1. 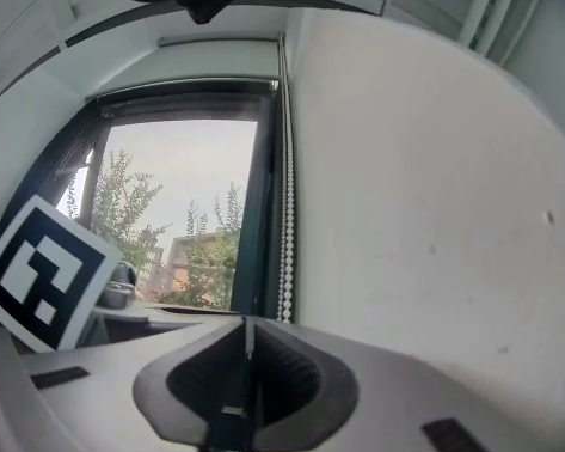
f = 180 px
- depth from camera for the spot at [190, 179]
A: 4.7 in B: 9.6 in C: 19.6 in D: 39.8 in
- C: 19.6 in
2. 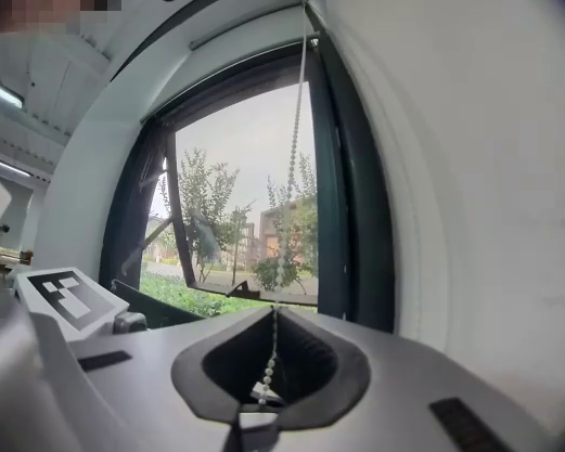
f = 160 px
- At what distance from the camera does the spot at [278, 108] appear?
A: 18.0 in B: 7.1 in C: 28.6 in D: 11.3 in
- A: 18.0 in
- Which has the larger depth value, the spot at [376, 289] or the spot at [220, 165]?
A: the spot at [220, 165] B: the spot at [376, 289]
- A: the spot at [220, 165]
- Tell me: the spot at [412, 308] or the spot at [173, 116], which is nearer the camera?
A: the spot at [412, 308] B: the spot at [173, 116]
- A: the spot at [412, 308]
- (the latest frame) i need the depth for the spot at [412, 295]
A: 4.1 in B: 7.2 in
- A: 4.1 in
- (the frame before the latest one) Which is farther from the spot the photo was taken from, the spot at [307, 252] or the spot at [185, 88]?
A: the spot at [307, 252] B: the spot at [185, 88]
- B: the spot at [185, 88]
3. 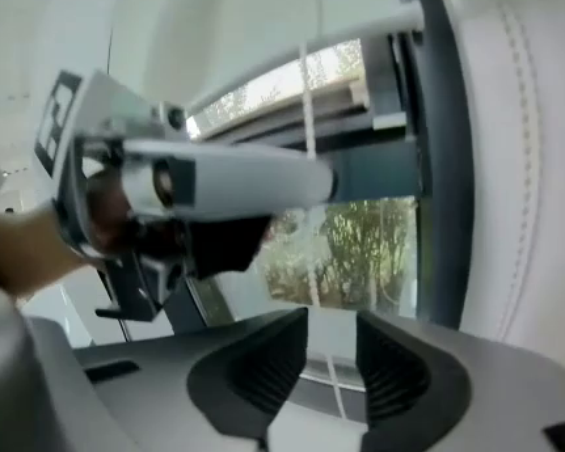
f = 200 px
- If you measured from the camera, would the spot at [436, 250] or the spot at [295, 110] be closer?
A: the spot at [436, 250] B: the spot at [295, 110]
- A: the spot at [436, 250]
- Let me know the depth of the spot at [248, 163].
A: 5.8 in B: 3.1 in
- B: 3.1 in
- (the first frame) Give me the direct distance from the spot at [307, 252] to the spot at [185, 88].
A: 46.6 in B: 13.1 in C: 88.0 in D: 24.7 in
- D: 24.7 in
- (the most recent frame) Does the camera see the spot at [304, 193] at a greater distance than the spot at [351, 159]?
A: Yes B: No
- B: No
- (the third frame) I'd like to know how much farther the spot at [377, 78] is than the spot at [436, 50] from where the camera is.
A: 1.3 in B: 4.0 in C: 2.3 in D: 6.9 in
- C: 2.3 in
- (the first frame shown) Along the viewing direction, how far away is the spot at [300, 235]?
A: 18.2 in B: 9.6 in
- B: 9.6 in
